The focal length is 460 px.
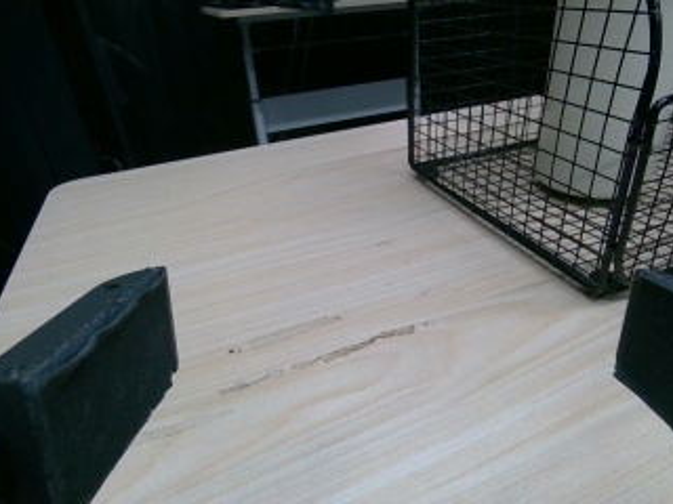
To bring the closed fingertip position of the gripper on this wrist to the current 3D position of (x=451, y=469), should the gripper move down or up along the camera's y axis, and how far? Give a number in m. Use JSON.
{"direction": "down", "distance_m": 0.071}

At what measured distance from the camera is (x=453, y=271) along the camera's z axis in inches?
10.60

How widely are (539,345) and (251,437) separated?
0.443 ft

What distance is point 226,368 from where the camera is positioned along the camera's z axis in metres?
0.22

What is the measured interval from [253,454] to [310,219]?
20.2cm

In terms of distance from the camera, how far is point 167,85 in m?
1.49

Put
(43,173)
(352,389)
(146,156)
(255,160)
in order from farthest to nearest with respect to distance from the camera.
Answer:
1. (146,156)
2. (43,173)
3. (255,160)
4. (352,389)

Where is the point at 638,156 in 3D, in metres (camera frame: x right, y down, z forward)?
(0.146, -0.046, 0.214)

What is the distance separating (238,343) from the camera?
237 mm

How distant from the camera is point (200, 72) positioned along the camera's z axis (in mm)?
1514

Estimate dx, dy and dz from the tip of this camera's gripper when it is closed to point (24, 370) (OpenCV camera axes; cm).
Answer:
(-5.2, 0.7, -5.7)

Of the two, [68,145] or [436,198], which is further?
[68,145]

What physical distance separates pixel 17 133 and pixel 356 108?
1.01 m

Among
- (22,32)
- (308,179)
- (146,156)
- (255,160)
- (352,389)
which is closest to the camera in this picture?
(352,389)

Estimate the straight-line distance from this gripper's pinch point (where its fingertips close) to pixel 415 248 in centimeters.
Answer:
18.8

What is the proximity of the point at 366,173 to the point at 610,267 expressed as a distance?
23.2cm

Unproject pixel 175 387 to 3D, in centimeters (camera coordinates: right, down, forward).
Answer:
(-7.4, 6.3, 21.4)

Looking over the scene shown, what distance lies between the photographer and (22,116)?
114.9 centimetres

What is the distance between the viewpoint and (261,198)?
0.39 meters

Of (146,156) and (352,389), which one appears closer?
(352,389)

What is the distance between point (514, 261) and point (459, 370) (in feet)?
0.33

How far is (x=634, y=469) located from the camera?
15.2cm

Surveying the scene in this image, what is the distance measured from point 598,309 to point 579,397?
0.06 metres

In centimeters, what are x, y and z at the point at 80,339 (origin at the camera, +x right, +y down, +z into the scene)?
(-3.6, 1.2, 6.5)

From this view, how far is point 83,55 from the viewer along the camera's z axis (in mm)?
1276

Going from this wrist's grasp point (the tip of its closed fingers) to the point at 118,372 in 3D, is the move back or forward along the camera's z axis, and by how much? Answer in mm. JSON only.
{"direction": "back", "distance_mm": 41}

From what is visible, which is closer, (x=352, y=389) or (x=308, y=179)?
(x=352, y=389)
